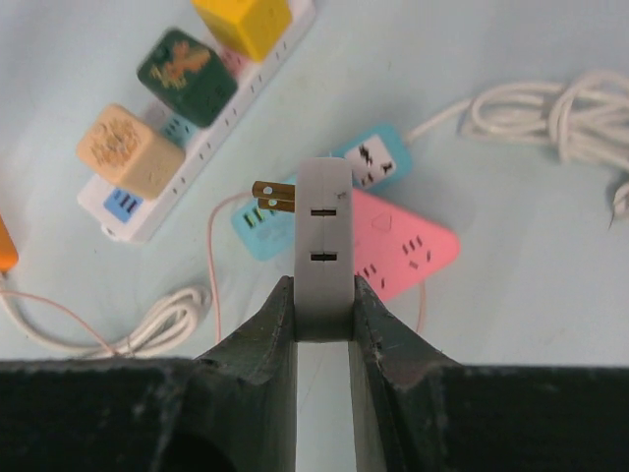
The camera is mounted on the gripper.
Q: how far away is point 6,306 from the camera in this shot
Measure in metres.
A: 0.433 m
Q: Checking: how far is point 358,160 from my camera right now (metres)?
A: 0.351 m
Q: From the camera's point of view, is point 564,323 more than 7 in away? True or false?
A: True
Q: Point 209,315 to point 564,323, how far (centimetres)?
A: 30.4 cm
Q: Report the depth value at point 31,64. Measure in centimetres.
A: 51.0 cm
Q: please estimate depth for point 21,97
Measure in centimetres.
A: 50.2 cm
